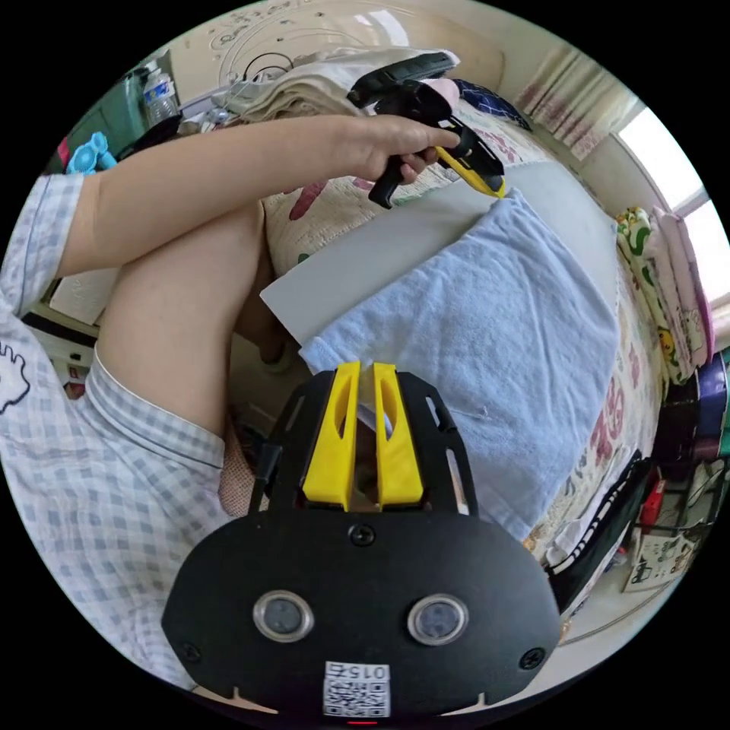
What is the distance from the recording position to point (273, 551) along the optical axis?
3.9cm

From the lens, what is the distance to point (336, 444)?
0.244 ft

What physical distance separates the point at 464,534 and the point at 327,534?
0.115ft

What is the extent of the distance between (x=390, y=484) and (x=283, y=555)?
1.47 inches

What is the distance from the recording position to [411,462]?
0.221 ft

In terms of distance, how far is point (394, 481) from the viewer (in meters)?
0.062

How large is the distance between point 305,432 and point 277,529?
38 mm

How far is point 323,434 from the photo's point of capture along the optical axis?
0.078 m

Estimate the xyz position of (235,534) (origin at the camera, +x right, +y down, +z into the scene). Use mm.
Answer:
(-34, 44, 42)

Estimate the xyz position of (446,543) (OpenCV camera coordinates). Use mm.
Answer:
(21, 43, 41)

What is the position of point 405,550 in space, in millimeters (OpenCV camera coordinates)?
(11, 43, 40)

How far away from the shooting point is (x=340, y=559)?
0.128ft

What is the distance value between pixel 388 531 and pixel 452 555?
17 millimetres

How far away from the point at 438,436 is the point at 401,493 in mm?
27

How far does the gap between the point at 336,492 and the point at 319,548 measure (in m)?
0.020

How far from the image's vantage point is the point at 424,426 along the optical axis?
79 millimetres

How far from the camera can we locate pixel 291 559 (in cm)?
3.8

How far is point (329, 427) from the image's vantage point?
80 millimetres
